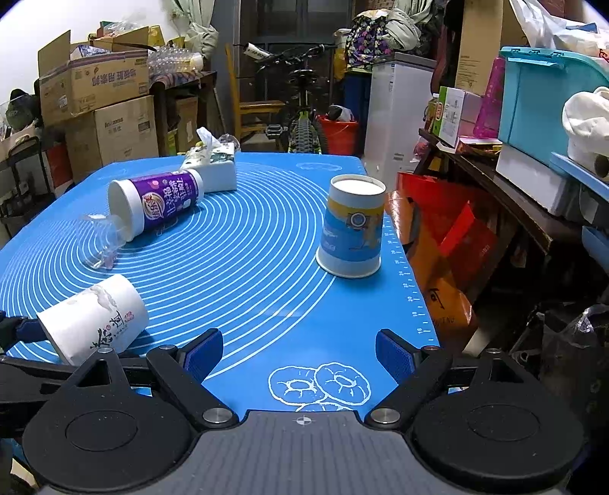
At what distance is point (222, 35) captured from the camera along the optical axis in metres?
1.436

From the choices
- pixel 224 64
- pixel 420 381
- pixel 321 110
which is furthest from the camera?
pixel 321 110

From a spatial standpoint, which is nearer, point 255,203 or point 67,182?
point 255,203

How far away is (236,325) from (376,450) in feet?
0.614

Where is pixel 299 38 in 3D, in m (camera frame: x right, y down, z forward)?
(-0.037, -2.333, 2.211)

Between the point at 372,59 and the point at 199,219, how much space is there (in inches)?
72.80

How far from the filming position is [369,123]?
1705 millimetres

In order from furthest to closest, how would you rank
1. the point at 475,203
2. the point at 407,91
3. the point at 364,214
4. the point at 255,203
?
the point at 407,91 > the point at 475,203 > the point at 255,203 > the point at 364,214

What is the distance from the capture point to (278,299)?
24.6 cm

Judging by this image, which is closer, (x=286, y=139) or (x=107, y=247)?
(x=107, y=247)

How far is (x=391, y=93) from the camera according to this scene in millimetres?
1142

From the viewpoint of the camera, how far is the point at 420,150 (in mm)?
1142

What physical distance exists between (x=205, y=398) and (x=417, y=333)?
0.646ft

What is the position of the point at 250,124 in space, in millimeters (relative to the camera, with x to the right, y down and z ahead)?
(-405, -1104, 1974)

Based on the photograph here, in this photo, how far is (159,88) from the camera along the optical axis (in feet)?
3.303

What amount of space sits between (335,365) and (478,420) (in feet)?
0.498

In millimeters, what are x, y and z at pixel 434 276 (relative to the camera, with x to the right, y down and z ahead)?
(315, 20, 636)

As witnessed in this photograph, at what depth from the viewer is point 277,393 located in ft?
0.575

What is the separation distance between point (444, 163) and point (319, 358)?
116.0 centimetres

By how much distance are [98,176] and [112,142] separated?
49.4 centimetres

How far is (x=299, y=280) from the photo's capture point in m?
0.266

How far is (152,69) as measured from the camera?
0.941m

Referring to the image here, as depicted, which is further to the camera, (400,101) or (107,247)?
(400,101)
